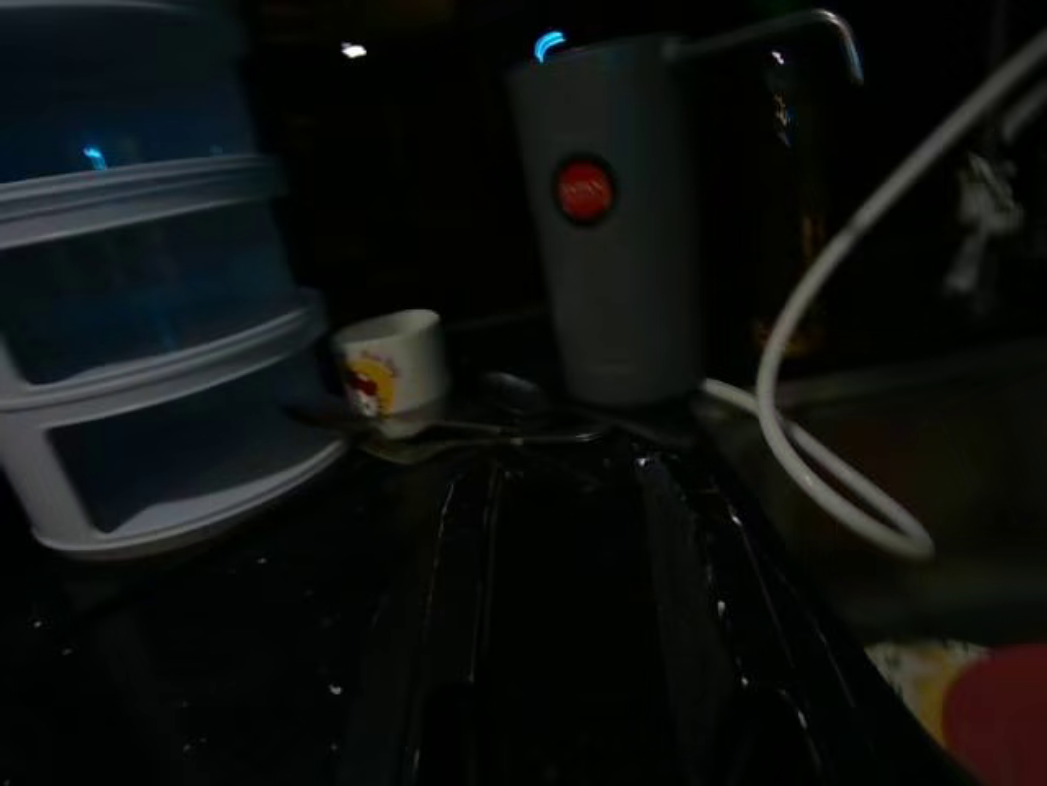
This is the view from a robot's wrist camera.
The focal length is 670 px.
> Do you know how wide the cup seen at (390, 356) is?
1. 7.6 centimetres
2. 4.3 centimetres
1.
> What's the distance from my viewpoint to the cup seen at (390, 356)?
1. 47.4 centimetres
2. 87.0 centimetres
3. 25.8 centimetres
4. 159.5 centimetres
1.
